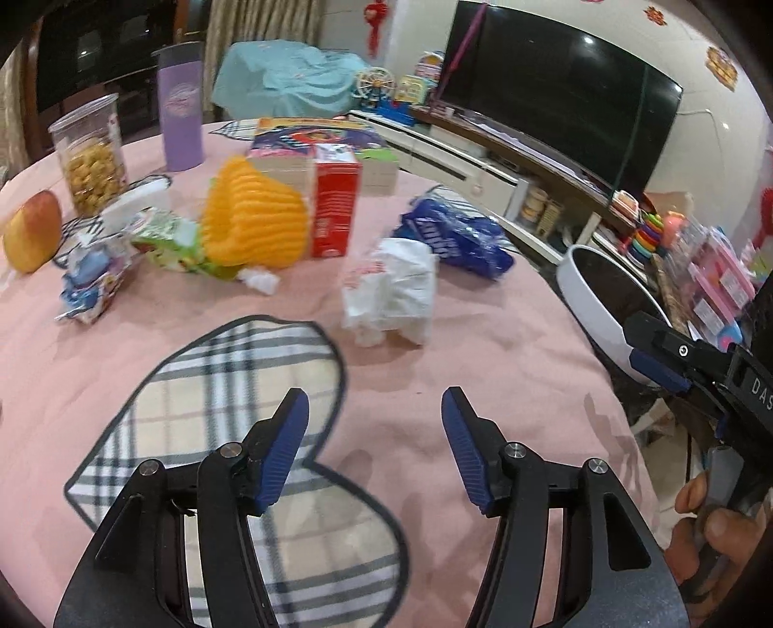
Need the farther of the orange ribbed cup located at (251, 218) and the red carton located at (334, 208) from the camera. red carton
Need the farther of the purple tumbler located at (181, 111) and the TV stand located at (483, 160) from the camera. TV stand
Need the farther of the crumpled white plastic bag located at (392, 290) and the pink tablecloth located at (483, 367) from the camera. pink tablecloth
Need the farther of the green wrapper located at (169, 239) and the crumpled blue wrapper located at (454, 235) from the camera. crumpled blue wrapper
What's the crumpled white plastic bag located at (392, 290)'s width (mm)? 55
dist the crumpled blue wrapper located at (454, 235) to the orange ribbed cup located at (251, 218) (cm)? 15.7
